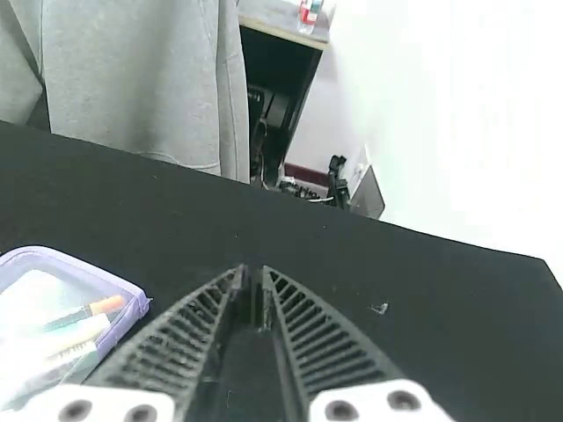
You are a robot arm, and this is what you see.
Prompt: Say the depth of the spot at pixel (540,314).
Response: 45.4 cm

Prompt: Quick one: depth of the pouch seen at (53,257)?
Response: 37.2 cm

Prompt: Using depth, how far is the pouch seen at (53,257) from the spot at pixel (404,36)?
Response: 129.8 cm

